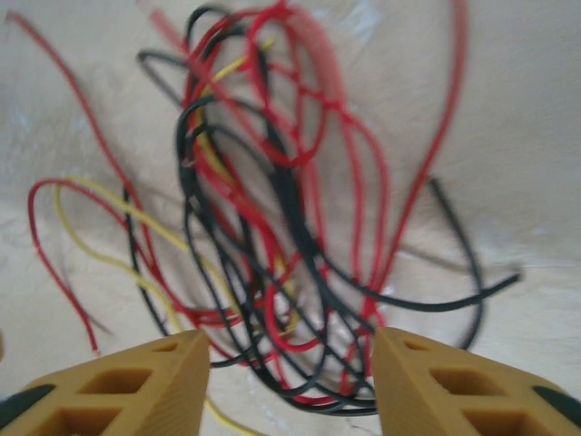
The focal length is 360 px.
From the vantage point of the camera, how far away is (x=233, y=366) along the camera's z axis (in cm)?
19.8

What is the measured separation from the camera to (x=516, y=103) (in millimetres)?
137

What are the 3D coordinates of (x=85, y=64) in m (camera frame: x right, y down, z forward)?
(-0.119, -0.089, 0.209)

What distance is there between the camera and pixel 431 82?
0.147 meters

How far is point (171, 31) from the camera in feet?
0.612

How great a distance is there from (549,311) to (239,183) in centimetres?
14.6

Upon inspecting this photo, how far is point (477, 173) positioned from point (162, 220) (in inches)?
6.30

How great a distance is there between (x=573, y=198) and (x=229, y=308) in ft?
0.534

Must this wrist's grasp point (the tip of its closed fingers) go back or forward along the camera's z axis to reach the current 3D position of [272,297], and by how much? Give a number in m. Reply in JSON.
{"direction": "forward", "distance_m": 0.073}

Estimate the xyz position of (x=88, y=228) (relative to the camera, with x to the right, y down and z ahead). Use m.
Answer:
(-0.126, 0.008, 0.223)

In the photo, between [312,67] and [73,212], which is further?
[73,212]

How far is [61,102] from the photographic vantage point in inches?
8.61

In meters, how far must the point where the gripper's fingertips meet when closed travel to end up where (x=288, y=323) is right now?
0.090

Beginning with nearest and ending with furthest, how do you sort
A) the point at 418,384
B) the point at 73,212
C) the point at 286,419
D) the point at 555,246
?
the point at 418,384
the point at 555,246
the point at 286,419
the point at 73,212

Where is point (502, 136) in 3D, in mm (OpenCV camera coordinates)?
(85, -31, 140)

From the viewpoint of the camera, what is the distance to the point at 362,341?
0.165 meters

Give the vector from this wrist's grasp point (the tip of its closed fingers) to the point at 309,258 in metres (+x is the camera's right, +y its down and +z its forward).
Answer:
(0.008, -0.016, 0.055)

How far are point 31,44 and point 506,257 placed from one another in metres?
0.289

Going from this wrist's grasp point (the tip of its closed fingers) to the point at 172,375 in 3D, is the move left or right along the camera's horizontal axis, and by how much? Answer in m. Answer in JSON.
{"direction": "left", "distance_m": 0.023}

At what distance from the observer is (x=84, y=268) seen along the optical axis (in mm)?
229

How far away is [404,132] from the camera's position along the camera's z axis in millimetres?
153

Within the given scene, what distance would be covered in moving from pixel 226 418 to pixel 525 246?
0.582ft

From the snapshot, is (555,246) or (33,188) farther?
(33,188)

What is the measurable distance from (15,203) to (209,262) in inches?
6.22

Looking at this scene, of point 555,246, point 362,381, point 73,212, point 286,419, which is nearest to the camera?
point 555,246

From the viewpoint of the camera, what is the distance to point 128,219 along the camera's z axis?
0.198 meters

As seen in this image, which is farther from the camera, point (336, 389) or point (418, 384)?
point (336, 389)
